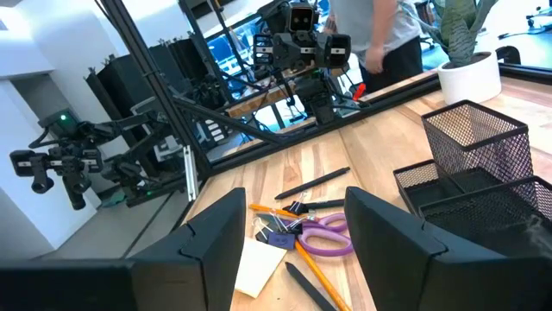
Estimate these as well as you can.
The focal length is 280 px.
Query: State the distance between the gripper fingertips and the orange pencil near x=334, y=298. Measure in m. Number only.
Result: 0.226
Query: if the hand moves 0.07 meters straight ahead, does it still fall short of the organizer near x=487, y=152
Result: yes
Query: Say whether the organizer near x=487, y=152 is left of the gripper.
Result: no
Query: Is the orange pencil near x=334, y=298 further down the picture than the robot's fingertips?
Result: yes
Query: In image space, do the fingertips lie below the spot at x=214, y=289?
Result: no
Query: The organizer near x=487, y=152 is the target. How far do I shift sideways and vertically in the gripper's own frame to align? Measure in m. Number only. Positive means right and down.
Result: 0.186, 0.031
